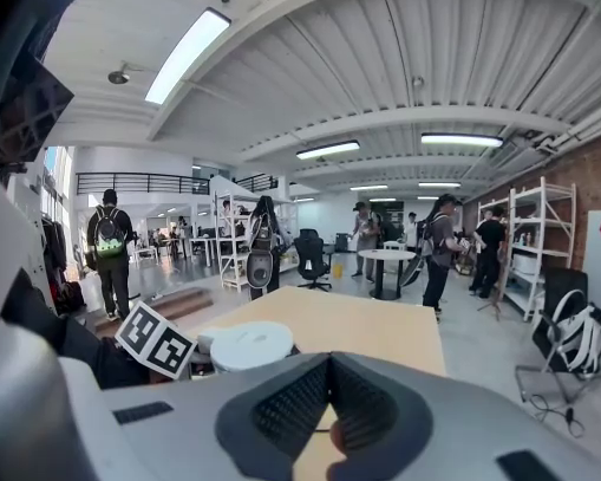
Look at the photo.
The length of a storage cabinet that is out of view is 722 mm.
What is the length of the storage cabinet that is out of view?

The length of the storage cabinet is 722 mm.

Compared with the surface at 313,181, is the surface at 230,291 farther from the camera? Return a boolean.

False

Need depth of the surface at 295,119 from the camera. Round it.

2.6 metres

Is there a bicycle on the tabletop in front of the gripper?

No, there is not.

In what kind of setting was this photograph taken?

A large indoor workspace

Who's closer to the camera, the surface at 458,323 or the surface at 311,145?

The surface at 458,323

I need to know which is nearer the camera, the surface at 415,136 or the point at 250,345.

The point at 250,345

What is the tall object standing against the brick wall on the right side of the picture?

It is a white shelving unit.

